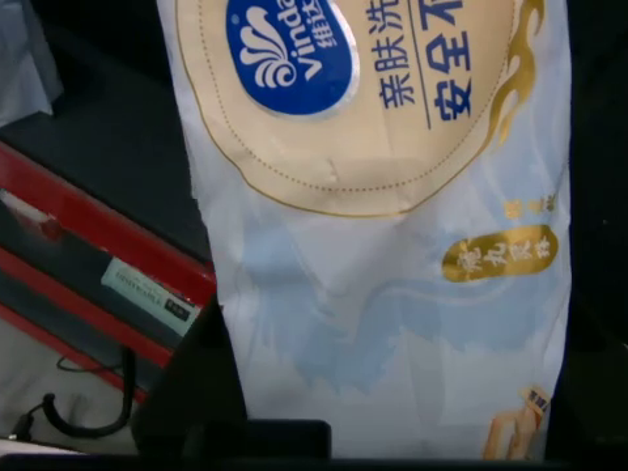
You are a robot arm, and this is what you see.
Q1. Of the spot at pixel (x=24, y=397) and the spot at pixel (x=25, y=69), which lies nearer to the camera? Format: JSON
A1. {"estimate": "spot at pixel (x=25, y=69)"}

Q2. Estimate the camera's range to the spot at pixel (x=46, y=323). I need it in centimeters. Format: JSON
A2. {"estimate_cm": 114.6}

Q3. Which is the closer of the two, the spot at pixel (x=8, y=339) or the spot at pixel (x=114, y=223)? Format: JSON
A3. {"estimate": "spot at pixel (x=114, y=223)"}

